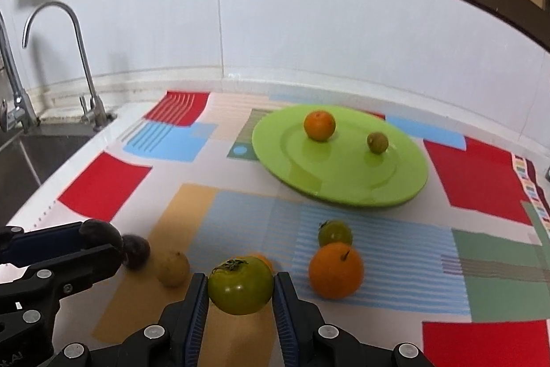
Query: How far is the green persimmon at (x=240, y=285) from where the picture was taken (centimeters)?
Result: 11 centimeters
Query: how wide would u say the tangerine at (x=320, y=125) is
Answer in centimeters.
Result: 4 centimeters
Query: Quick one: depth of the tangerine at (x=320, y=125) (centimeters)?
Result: 32 centimeters
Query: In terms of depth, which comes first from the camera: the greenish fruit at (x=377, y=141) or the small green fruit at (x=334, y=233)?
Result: the small green fruit
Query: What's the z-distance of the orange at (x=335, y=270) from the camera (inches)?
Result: 7 inches
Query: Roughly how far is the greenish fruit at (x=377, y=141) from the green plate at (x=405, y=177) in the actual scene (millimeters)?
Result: 62 millimeters
